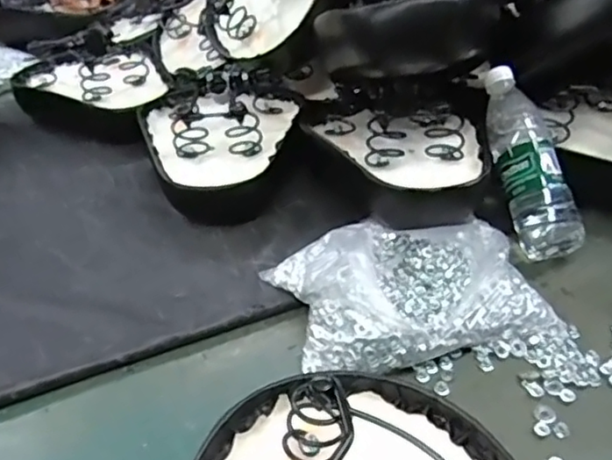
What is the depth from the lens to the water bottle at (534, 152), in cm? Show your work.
Edges: (491, 68), (559, 256)
Physical span parallel to the image plane ≈ 22.6 cm
Span in the image = √((559 - 491)² + (256 - 68)²) = 200 px
Focal length ≈ 620 px
Distance from the camera = focal length · physical span / span in the image = 620 · 22.6 / 200 = 70.1 cm
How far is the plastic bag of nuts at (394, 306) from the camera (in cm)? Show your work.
Edges: (301, 369), (565, 322)
Physical span parallel to the image plane ≈ 26.1 cm
Span in the image = √((565 - 301)² + (369 - 322)²) = 268 px
Distance from the camera = focal length · physical span / span in the image = 620 · 26.1 / 268 = 60.4 cm
